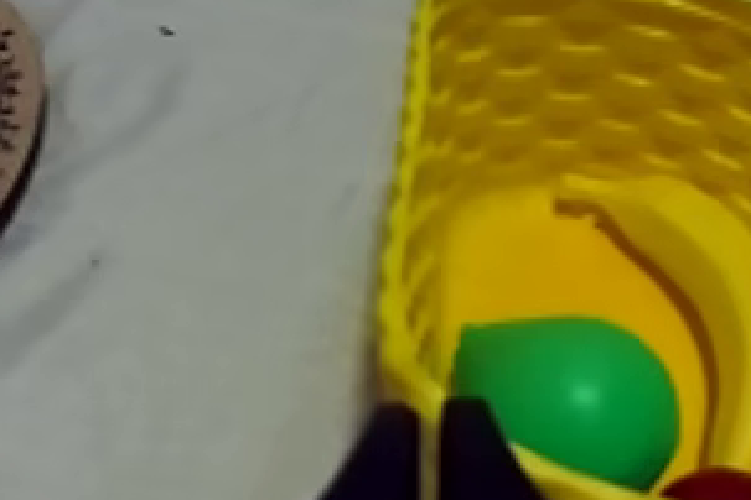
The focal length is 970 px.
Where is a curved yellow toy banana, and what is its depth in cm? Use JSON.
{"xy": [715, 278], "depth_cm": 35.5}
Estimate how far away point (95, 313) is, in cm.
32.4
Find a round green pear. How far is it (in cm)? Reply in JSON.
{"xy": [571, 394], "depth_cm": 26.8}
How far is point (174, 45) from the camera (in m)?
0.438
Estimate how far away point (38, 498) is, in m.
0.270
